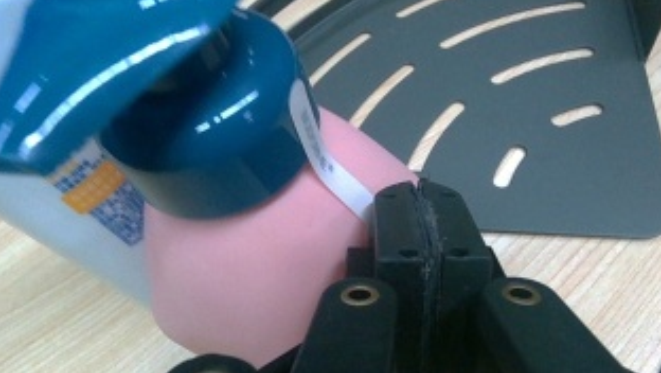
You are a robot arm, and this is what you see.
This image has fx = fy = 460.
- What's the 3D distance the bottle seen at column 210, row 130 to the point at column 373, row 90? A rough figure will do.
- About 0.19 m, straight-line.
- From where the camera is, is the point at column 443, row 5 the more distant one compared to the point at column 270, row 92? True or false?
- true
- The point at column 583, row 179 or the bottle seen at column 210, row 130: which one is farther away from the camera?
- The point at column 583, row 179 is the farther one.
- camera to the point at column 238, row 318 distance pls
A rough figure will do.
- 0.10 m.
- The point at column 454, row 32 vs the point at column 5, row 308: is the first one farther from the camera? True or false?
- true
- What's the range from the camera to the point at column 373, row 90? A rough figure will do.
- Its depth is about 0.25 m.
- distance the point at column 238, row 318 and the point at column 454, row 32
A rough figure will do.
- Around 0.22 m, point to point.
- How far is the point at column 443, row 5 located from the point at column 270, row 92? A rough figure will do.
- Estimated: 0.24 m.
